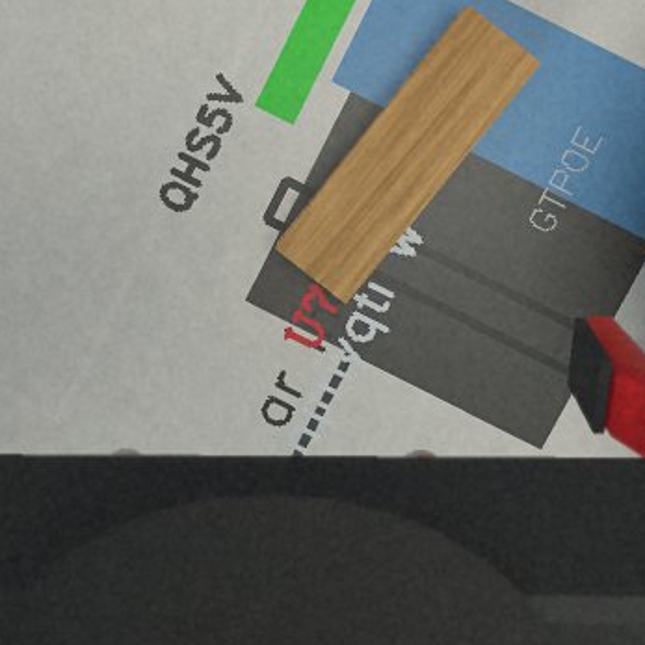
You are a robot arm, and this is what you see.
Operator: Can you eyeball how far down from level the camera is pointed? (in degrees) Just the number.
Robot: 79
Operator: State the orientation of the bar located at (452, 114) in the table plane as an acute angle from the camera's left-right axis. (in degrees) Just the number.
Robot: 51
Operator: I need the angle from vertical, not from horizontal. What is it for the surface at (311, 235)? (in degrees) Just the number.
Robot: 90
